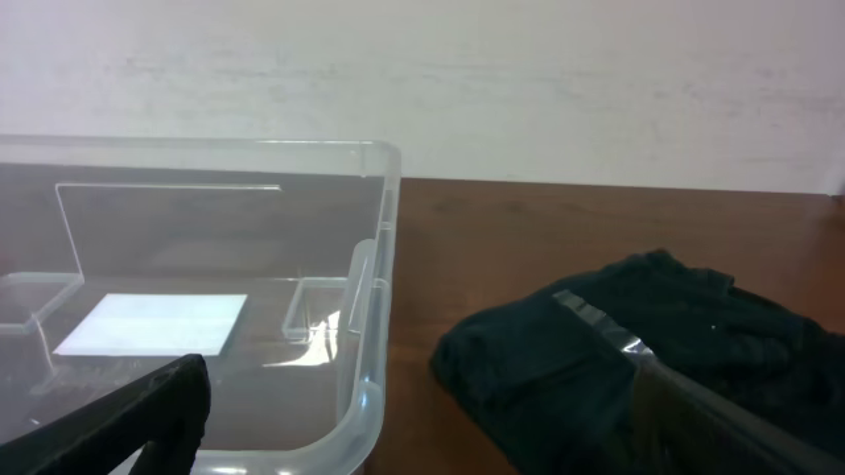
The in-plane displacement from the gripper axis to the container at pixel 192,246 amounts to 20.1 cm to the left and 9.3 cm down.
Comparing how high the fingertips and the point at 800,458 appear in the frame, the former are higher.
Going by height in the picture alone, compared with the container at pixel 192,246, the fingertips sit lower.
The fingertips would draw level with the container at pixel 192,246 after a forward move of 26.4 cm.
